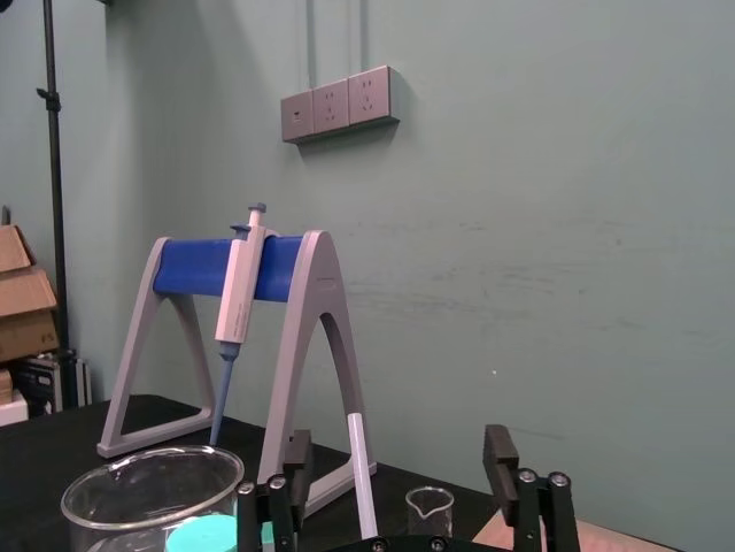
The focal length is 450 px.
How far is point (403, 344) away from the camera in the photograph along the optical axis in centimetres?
81.9

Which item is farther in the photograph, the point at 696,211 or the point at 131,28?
the point at 131,28

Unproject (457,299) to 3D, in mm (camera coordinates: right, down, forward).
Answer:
(142, 27, 752)

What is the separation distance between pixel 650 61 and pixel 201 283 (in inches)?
24.64

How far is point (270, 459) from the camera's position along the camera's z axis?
0.40 meters

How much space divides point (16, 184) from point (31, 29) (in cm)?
63.0

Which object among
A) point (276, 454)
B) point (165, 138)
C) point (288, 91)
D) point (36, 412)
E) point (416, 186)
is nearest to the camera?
point (276, 454)

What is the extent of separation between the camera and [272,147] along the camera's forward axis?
0.98 metres

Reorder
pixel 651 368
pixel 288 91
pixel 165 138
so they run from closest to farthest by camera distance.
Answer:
pixel 651 368 < pixel 288 91 < pixel 165 138

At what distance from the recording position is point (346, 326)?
0.47 meters

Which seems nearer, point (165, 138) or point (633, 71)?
point (633, 71)

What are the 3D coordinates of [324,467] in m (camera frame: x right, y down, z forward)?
(-0.056, 0.217, 0.532)

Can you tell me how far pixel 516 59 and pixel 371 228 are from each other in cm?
36.2

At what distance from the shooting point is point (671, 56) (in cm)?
56.0

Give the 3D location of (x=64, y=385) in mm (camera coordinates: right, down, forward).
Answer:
(-752, 251, 1097)

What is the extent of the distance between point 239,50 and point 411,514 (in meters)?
1.03

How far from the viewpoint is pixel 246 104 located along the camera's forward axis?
102.5cm

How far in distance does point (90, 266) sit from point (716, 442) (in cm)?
173.7

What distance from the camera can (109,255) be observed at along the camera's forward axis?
1460mm

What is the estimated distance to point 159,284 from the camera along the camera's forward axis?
1.904 feet

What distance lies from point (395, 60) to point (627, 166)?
0.43 metres

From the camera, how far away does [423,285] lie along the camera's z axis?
0.79 meters

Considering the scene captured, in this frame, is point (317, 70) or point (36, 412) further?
point (36, 412)
